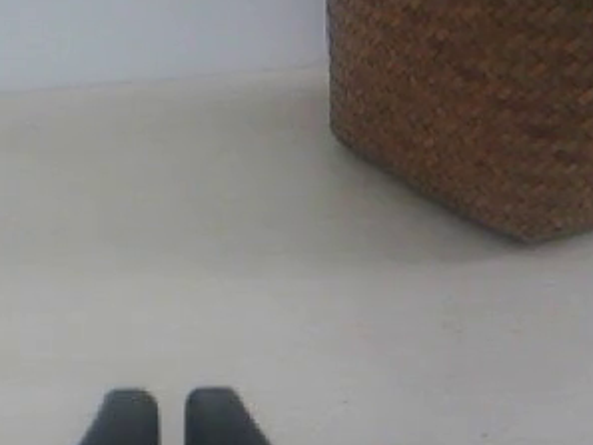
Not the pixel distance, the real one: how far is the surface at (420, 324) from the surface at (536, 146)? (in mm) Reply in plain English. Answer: Around 100 millimetres.
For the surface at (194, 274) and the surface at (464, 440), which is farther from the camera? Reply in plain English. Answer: The surface at (194, 274) is the farther one.
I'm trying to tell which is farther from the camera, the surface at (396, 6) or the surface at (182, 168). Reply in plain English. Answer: The surface at (182, 168) is further.
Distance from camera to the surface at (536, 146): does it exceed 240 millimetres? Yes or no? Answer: Yes
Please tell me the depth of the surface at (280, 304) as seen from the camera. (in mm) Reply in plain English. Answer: Around 463 millimetres.
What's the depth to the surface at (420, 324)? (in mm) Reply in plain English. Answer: Looks like 450 millimetres.
